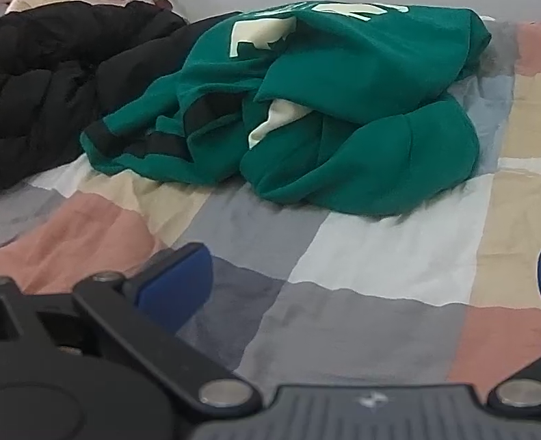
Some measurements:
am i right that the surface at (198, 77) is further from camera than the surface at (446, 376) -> Yep
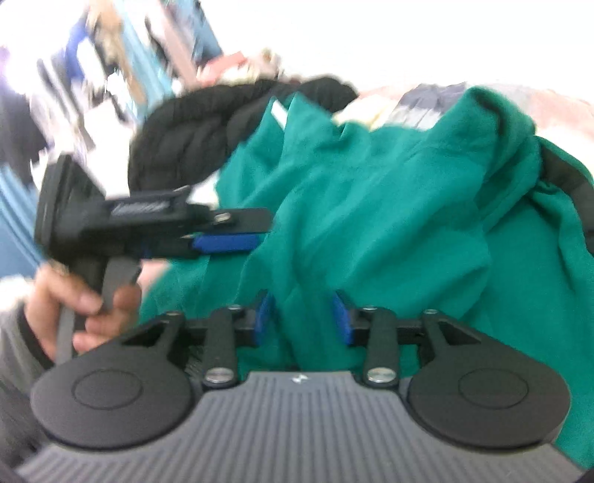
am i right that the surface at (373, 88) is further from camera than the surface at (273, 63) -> Nope
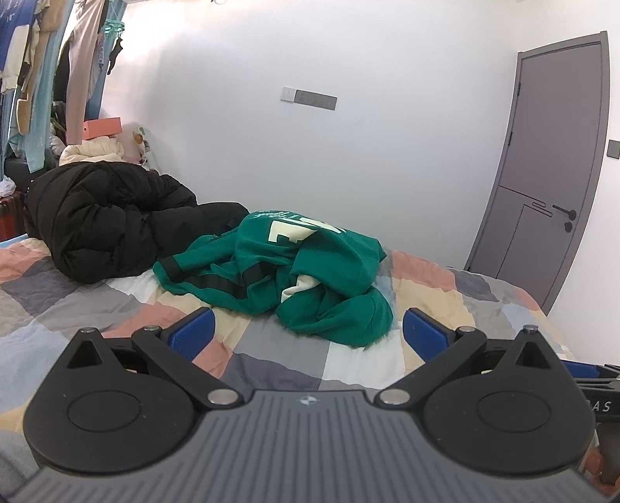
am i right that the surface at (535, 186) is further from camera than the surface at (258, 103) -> Nope
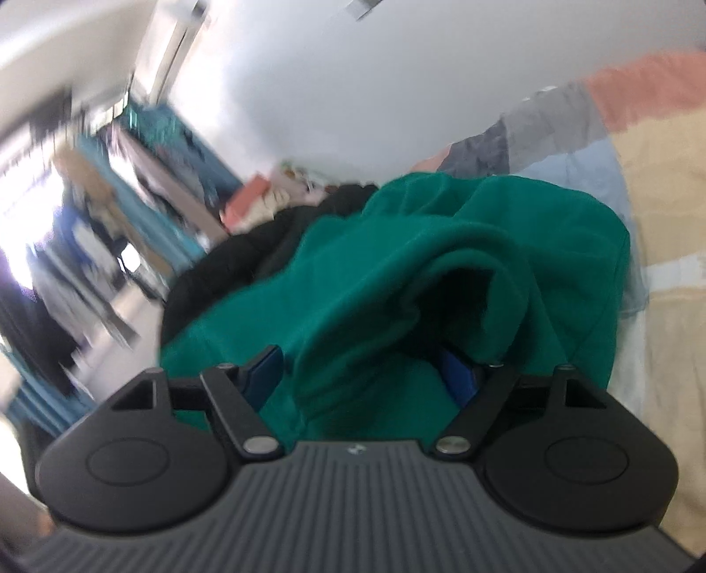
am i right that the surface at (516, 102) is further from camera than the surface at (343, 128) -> Nope
